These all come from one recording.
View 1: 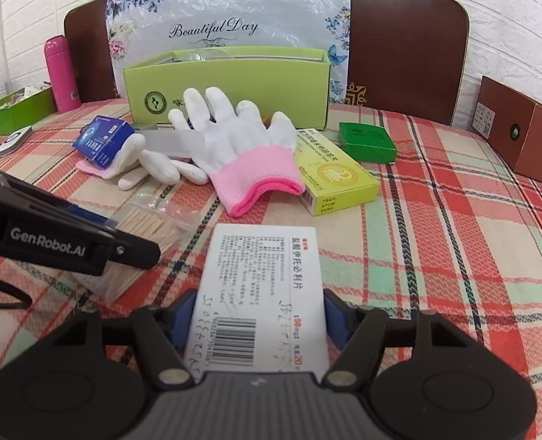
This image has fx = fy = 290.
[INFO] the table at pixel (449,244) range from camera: 203 mm
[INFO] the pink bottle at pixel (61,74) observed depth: 457 mm
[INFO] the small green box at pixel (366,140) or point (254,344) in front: point (254,344)
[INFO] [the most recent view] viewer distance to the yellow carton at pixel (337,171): 242 mm
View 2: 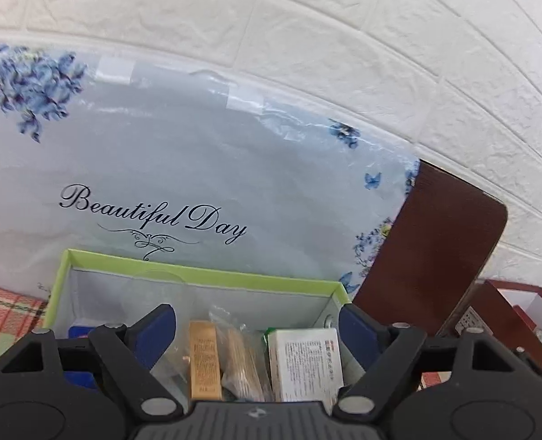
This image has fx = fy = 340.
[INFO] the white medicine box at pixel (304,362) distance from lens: 283 mm
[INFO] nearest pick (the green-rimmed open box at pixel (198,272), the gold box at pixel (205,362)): the gold box
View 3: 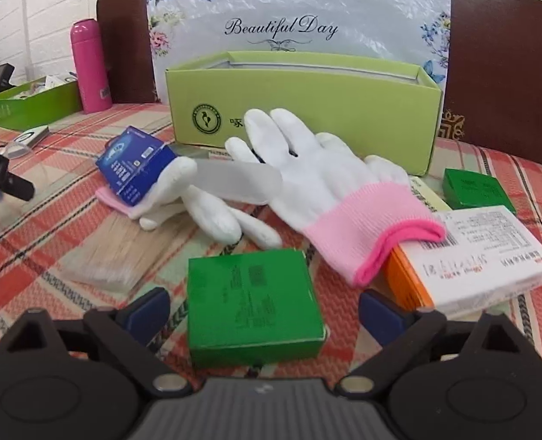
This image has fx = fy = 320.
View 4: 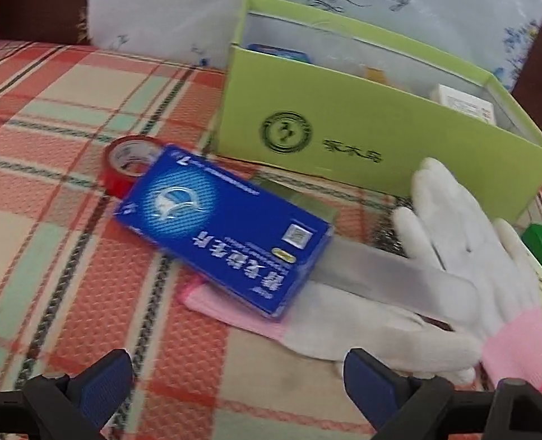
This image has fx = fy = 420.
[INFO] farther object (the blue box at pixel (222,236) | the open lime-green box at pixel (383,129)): the open lime-green box
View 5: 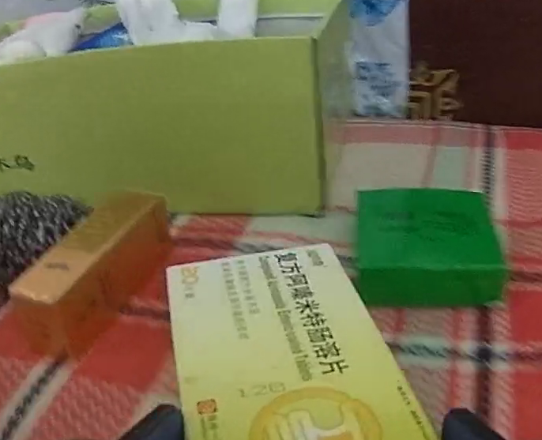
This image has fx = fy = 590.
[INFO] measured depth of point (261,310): 164 mm
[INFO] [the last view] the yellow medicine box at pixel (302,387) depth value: 138 mm
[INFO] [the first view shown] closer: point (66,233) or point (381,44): point (66,233)
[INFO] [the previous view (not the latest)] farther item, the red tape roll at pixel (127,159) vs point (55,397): the red tape roll at pixel (127,159)
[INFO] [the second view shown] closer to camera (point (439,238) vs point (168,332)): point (168,332)
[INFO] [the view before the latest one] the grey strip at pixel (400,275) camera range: 223 mm
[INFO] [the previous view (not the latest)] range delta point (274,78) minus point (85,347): 77 mm
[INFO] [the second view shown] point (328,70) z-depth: 273 mm
